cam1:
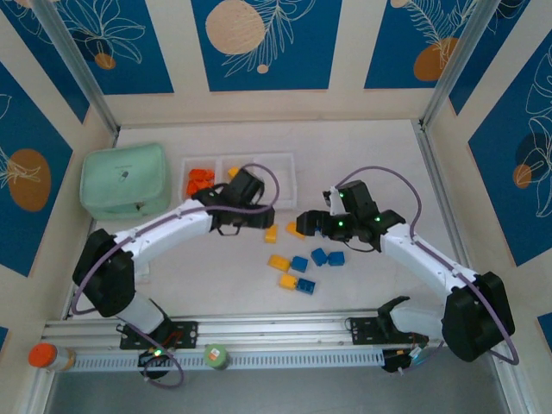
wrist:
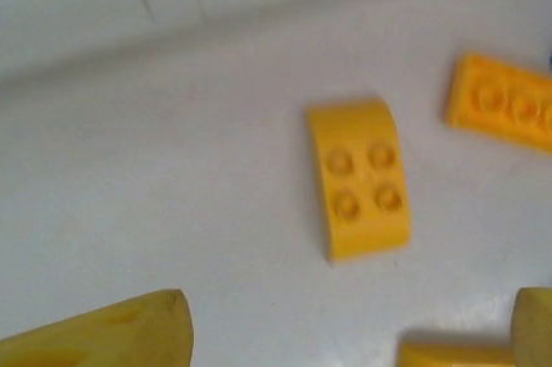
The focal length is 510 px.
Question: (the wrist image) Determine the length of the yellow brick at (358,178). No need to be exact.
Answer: 6 cm

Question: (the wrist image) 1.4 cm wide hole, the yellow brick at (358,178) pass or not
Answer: No

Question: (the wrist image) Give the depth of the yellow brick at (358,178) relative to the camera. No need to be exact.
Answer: 19 cm

